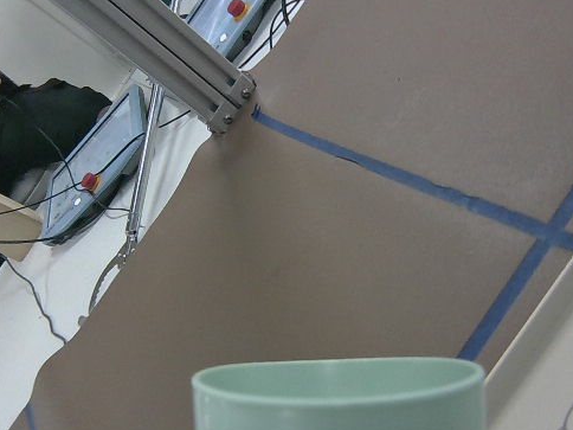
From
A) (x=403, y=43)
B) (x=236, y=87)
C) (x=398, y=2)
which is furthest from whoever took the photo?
(x=236, y=87)

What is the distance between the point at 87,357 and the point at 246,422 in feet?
1.700

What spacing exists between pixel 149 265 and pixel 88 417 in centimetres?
15.8

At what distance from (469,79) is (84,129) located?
1115 mm

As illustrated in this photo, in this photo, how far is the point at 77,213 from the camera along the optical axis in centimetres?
99.4

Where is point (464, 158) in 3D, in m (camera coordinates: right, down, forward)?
(0.121, -0.038, 0.372)

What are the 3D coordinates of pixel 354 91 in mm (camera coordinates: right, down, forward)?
(60, -109, 491)

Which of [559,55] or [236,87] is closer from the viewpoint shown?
[559,55]

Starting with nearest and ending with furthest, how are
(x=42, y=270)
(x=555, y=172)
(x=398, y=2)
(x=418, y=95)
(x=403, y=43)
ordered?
1. (x=555, y=172)
2. (x=418, y=95)
3. (x=403, y=43)
4. (x=398, y=2)
5. (x=42, y=270)

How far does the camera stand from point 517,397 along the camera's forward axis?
0.882 feet

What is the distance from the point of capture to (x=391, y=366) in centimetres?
17.2

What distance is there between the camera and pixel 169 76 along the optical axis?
55.3 cm

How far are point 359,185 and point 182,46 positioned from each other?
0.803 feet

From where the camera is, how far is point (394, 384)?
0.172 m

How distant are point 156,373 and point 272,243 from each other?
6.13 inches

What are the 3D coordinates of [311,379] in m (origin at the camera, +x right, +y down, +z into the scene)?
(0.008, 0.052, 0.171)

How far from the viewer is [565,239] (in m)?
0.297

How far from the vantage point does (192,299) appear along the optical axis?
501 millimetres

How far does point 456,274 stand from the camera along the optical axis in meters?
0.332

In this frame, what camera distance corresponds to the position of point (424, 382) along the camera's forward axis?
174 millimetres

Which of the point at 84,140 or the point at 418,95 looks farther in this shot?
the point at 84,140

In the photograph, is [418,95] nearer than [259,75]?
Yes

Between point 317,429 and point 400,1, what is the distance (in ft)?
1.573
